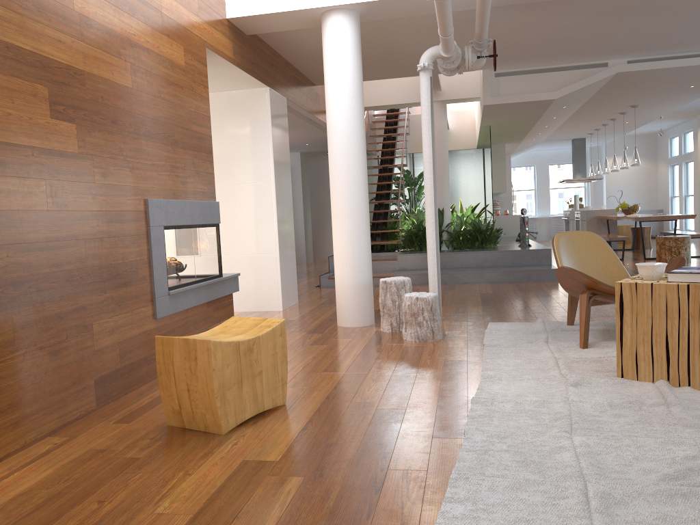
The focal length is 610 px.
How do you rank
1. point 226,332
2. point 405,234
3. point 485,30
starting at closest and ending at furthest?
point 226,332
point 485,30
point 405,234

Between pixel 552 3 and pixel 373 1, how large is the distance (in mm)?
1684

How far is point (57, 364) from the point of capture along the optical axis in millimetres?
2828

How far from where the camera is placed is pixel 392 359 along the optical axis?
388 cm

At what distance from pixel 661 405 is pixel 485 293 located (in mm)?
4082

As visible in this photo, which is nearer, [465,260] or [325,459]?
[325,459]

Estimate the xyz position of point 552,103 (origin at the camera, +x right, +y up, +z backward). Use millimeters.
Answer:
(2625, 2065, -7876)

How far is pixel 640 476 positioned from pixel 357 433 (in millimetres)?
1095

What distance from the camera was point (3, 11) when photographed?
8.45ft

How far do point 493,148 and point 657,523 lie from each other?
37.0 feet

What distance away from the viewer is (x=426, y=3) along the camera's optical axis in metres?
4.94

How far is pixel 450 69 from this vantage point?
5.22 metres

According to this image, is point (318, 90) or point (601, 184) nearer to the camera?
point (318, 90)

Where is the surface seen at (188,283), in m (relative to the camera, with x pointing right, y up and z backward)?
(-1.11, -0.14, -4.16)

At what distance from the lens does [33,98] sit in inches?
108

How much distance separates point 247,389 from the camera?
2.80 meters

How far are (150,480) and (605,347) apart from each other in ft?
9.57

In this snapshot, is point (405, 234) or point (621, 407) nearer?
point (621, 407)

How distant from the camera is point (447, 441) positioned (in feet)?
8.04

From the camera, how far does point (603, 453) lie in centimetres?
224

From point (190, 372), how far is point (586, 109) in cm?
925

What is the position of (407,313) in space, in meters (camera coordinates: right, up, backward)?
(0.42, -0.37, -4.42)

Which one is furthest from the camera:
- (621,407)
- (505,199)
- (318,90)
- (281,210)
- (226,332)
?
(505,199)
